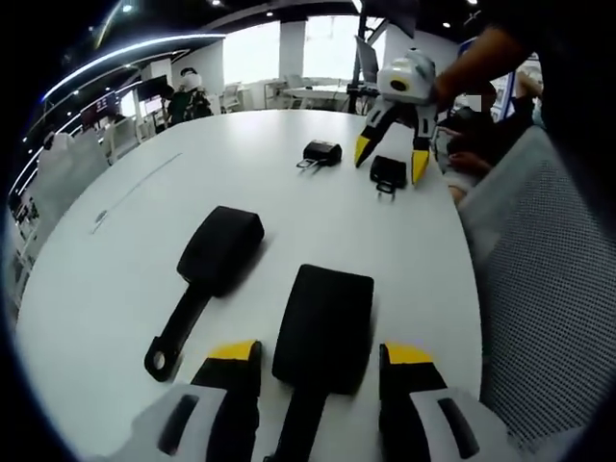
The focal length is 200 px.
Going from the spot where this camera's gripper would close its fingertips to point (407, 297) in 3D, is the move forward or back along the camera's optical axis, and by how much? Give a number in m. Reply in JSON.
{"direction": "forward", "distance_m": 0.030}

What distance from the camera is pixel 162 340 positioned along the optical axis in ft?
0.361

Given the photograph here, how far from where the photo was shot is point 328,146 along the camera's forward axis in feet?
0.910

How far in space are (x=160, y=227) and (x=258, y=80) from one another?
4.598m

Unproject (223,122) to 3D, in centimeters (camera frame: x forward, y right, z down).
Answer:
(54.6, -31.8, -41.8)

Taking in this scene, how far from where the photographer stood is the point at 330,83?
2.836 meters

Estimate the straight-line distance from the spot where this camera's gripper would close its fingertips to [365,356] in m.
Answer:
0.032

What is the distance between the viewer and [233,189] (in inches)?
9.65

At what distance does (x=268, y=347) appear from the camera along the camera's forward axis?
0.121 meters

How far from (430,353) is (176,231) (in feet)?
0.892

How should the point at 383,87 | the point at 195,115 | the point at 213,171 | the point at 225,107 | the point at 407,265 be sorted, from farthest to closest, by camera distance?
the point at 225,107 → the point at 195,115 → the point at 213,171 → the point at 383,87 → the point at 407,265

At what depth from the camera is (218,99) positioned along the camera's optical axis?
9.158 feet

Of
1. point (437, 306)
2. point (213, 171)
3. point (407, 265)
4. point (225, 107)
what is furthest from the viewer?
point (225, 107)

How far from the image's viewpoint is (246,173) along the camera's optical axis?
10.69 inches

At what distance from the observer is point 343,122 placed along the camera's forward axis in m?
0.476

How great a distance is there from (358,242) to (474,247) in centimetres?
15.5

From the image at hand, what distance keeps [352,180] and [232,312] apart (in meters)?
0.211

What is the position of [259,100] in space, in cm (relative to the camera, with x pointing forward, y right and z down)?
(335.5, -122.1, -304.7)

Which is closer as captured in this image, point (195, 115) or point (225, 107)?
point (195, 115)

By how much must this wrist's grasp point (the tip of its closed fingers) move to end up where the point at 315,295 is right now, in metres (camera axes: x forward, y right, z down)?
(0.001, -0.005, -0.030)

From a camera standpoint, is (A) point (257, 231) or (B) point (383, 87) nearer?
(A) point (257, 231)

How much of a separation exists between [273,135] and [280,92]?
13.063 feet

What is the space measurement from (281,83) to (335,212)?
4289mm

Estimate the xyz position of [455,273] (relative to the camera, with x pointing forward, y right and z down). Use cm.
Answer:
(15.9, 13.0, 2.6)

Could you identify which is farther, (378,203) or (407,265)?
(378,203)

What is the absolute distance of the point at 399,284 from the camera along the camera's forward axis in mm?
154

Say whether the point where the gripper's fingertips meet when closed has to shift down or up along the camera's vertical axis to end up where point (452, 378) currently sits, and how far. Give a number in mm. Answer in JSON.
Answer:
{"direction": "down", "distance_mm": 37}
